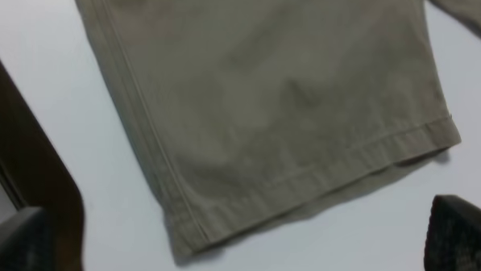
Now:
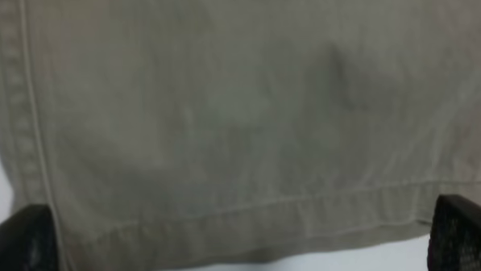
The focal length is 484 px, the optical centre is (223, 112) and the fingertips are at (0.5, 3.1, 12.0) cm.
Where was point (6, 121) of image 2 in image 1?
[151, 161]
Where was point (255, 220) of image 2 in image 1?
[291, 186]
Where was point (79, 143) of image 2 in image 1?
[185, 159]
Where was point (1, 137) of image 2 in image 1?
[150, 171]
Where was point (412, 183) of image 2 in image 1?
[375, 140]
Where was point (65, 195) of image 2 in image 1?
[187, 187]
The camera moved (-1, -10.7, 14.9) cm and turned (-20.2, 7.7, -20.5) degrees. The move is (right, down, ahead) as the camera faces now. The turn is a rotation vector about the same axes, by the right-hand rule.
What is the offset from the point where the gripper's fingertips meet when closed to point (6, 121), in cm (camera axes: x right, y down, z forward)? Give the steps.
Match in image 1: (151, 161)
Lens distortion: small
Corrected for the turn = (151, 161) rotated by (20.2, -7.7, 20.5) degrees = (98, -53)
Shift in y = -53 - 121 = -174 px
Pixels from centre = -53 - 112 = -165 px
Depth = (focal length × move down - pixels from centre × move ahead) / shift = (484 × (-10.7) - (-165) × 14.9) / (-174) = (-5178.8 - (-2458.5)) / (-174) = -2720.3 / (-174) = 15.6 cm
Right of the camera = (x - centre x) × depth / focal length = (6 - 223) × 15.6 / 484 = -7.0 cm
Down from the camera = (y - centre y) × depth / focal length = (121 - 112) × 15.6 / 484 = 0.3 cm
From the fingertips = (right, down, depth) - fingertips = (-7.0, 0.3, 15.6) - (0.5, 3.1, 12.0) = (-7.5, -2.8, 3.6) cm
Is that point where the fingertips would close? no
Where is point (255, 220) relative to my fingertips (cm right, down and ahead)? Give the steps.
Match in image 1: (291, 186)
Lens distortion: small
Corrected for the turn = (291, 186) rotated by (20.2, -7.7, 20.5) degrees = (227, 25)
Shift in y = 25 - 220 = -195 px
Pixels from centre = 25 - 112 = -87 px
Depth = (focal length × move down - pixels from centre × move ahead) / shift = (484 × (-10.7) - (-87) × 14.9) / (-195) = (-5178.8 - (-1296.3)) / (-195) = -3882.5 / (-195) = 19.9 cm
Right of the camera = (x - centre x) × depth / focal length = (255 - 223) × 19.9 / 484 = 1.3 cm
Down from the camera = (y - centre y) × depth / focal length = (220 - 112) × 19.9 / 484 = 4.4 cm
From the fingertips = (right, down, depth) - fingertips = (1.3, 4.4, 19.9) - (0.5, 3.1, 12.0) = (0.8, 1.3, 7.9) cm
Is that point where the fingertips would close? no
